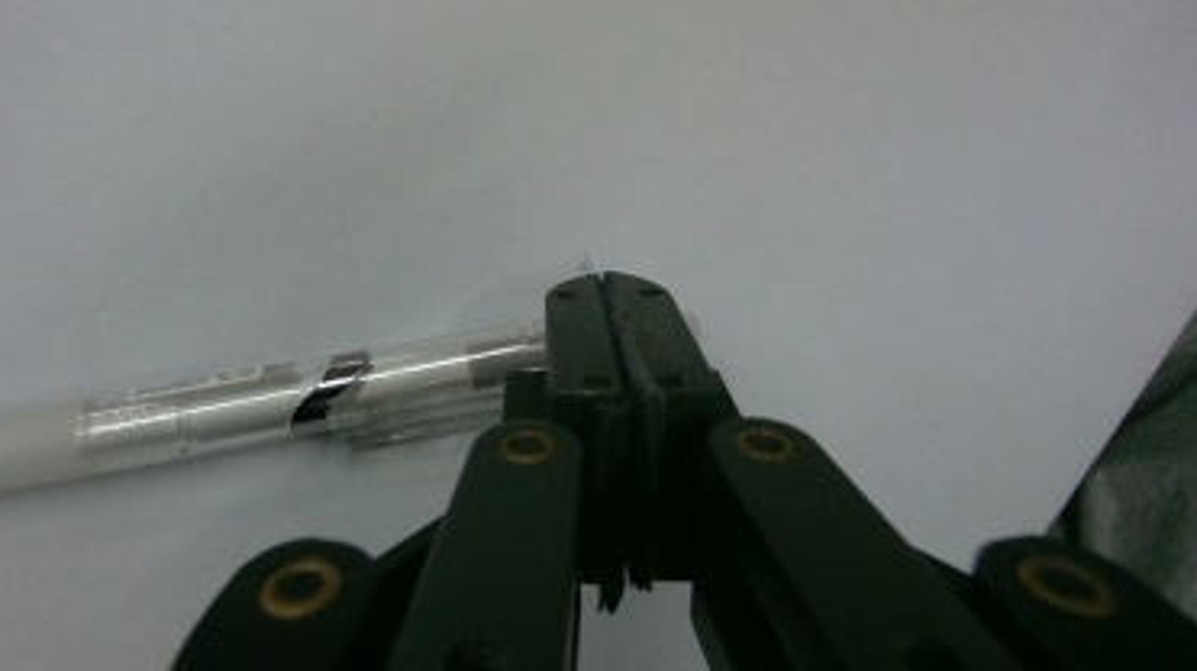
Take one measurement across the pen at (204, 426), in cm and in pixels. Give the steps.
Real span: about 1.3 cm
Endpoints: (196, 377), (209, 454)
Span in pixels = sqrt((209 - 196)^2 + (454 - 377)^2) = 78 px
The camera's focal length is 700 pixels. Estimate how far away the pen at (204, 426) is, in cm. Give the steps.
Depth = focal length * real span / span in pixels = 700 * 1.3 / 78 = 11.7 cm
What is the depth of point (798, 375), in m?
0.119
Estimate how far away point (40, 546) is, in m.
0.104
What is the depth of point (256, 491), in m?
0.108
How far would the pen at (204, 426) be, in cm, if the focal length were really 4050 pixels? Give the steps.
Depth = focal length * real span / span in pixels = 4050 * 1.3 / 78 = 67.5 cm
